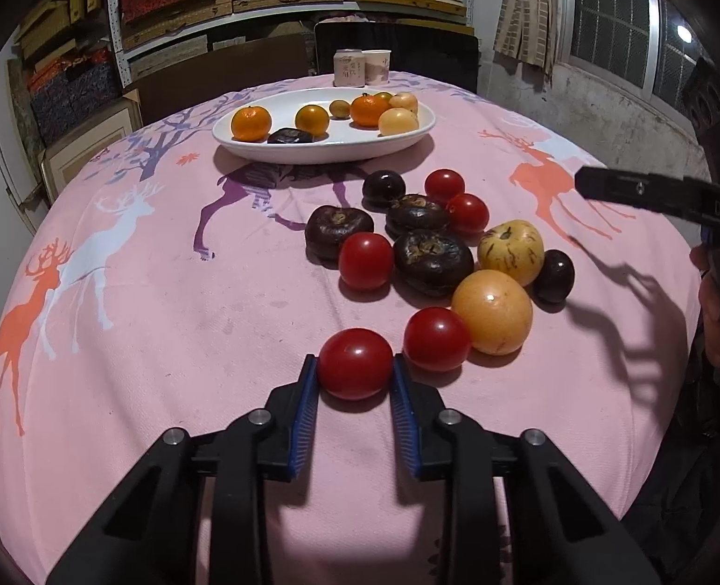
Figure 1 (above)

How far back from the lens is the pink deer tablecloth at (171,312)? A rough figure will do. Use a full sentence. Measured from the camera, the pink deer tablecloth at (171,312) is 14cm away.
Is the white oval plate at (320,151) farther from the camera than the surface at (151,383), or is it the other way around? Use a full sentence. Of the pair the white oval plate at (320,151) and the surface at (151,383), the one farther out is the white oval plate at (320,151).
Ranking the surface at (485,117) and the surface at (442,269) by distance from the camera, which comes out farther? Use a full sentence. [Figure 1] Of the surface at (485,117) and the surface at (442,269), the one with the larger depth is the surface at (485,117).
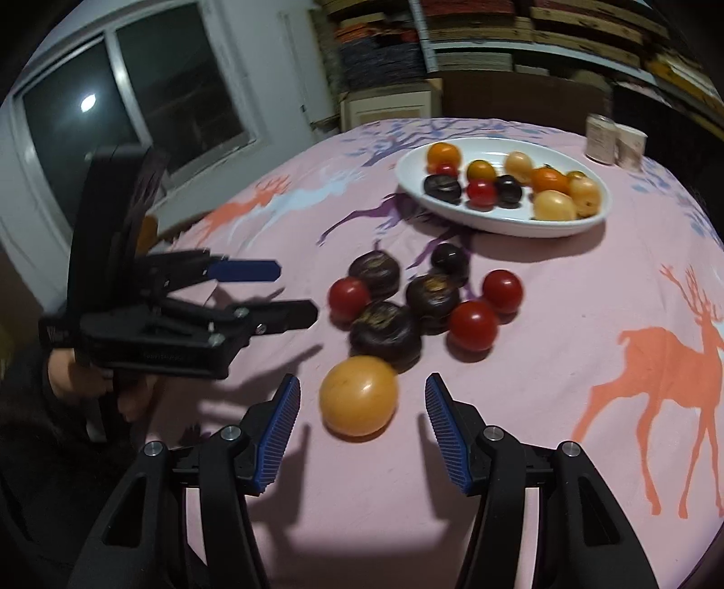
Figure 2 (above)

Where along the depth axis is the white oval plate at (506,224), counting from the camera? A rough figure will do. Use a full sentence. The camera is separated from the white oval plate at (506,224) by 19cm.
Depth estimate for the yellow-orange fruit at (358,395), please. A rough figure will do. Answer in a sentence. The distance between the camera and the yellow-orange fruit at (358,395) comes out to 13cm.
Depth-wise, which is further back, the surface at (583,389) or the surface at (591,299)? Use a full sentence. Of the surface at (583,389) and the surface at (591,299), the more distant from the viewpoint is the surface at (591,299).
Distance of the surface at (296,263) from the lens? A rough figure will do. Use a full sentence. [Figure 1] The distance from the camera to the surface at (296,263) is 17cm.
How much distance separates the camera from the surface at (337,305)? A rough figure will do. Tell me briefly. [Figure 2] From the lens, the surface at (337,305) is about 19cm away.
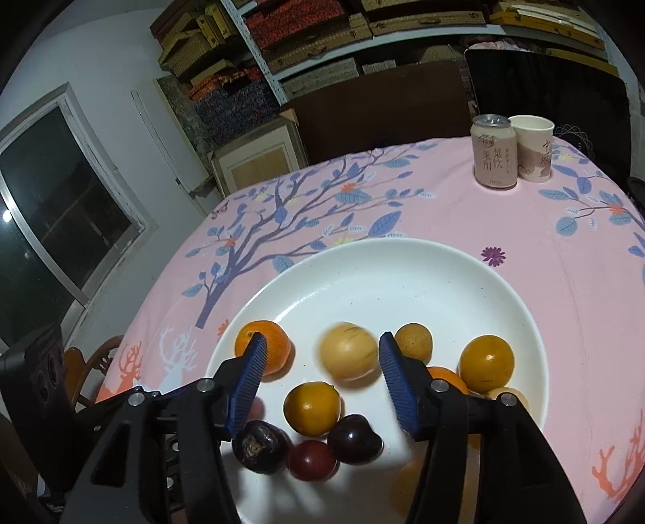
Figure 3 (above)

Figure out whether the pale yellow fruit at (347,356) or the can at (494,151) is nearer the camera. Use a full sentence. In the depth comparison of the can at (494,151) and the pale yellow fruit at (347,356), the closer one is the pale yellow fruit.
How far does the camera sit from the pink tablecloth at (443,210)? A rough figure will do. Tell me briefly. The depth of the pink tablecloth at (443,210) is 27cm.
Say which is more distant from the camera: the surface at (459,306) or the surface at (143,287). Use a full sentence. Of the surface at (459,306) and the surface at (143,287), the one farther from the camera is the surface at (143,287).
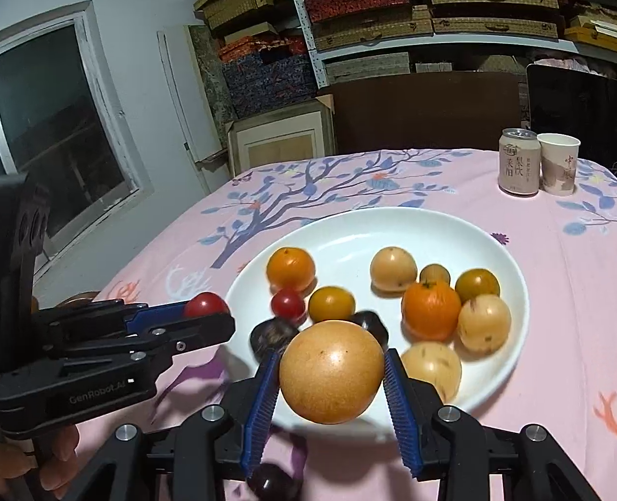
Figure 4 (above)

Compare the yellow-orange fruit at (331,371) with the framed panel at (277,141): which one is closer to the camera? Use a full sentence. The nearer to the camera, of the yellow-orange fruit at (331,371) and the framed panel at (277,141), is the yellow-orange fruit.
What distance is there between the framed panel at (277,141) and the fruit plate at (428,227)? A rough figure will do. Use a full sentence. As the crow flies, the framed panel at (277,141) to the fruit plate at (428,227) is 131cm.
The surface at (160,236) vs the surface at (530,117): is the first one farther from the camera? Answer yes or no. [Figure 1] No
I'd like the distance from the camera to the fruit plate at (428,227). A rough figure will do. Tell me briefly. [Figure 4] The fruit plate at (428,227) sits 30cm from the camera.
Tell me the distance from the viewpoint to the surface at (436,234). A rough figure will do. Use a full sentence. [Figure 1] In camera coordinates, the surface at (436,234) has a depth of 16cm.
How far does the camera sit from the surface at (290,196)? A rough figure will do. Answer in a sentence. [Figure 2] The distance between the camera and the surface at (290,196) comes out to 38cm.
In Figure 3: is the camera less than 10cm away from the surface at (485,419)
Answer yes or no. Yes
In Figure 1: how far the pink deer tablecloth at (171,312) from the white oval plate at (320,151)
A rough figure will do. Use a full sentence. The 3D distance between the pink deer tablecloth at (171,312) and the white oval plate at (320,151) comes to 16cm.
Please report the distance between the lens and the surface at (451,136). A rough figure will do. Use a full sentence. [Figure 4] The range from the camera to the surface at (451,136) is 111cm.
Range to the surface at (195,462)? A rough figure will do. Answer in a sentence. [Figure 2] The distance between the camera and the surface at (195,462) comes out to 7cm.
